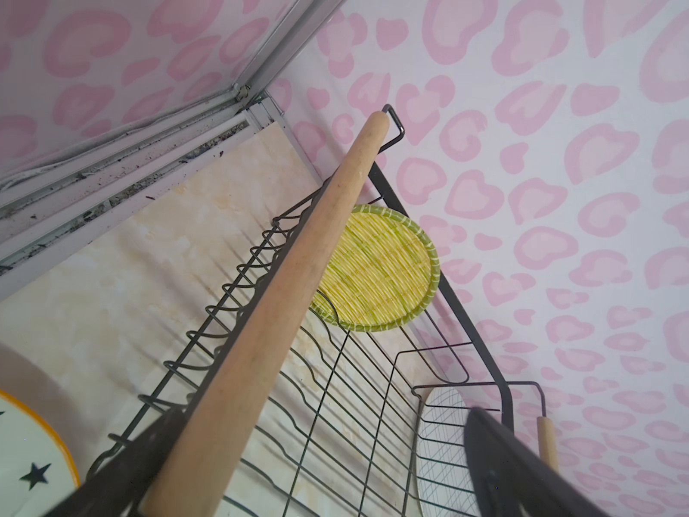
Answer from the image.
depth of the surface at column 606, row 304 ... 0.45 m
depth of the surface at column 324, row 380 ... 0.39 m
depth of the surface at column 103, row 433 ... 0.21 m
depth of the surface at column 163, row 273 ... 0.26 m
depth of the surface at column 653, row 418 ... 0.54 m
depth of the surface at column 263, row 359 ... 0.09 m
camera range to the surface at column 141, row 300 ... 0.24 m
